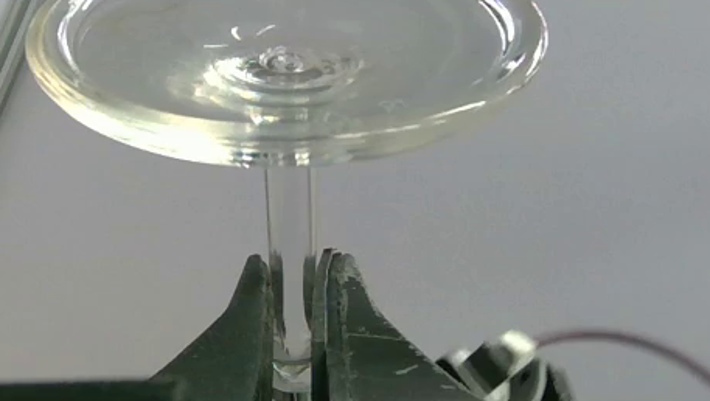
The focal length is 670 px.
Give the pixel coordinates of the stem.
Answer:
[291, 229]

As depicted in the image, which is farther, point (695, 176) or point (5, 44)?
point (5, 44)

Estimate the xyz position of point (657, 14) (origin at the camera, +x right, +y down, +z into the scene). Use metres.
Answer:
(0.299, -0.185, 0.680)

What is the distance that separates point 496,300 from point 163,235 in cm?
37.2

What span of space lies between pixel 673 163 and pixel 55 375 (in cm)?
71.4

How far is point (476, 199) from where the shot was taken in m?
0.699

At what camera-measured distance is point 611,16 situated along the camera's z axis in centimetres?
68.6

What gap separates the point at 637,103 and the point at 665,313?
0.676 feet

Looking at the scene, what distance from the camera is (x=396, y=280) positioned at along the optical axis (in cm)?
70.8

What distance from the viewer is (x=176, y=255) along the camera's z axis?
2.477 feet

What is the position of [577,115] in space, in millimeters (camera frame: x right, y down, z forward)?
(221, -86, 688)

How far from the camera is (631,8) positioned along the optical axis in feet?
2.243

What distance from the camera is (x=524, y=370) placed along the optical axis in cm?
38.5

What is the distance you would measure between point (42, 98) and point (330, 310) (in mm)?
782

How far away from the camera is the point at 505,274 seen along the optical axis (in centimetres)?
69.2

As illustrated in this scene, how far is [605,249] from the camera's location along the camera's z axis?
2.230 feet

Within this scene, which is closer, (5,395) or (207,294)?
(5,395)

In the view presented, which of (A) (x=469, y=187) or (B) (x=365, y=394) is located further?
(A) (x=469, y=187)
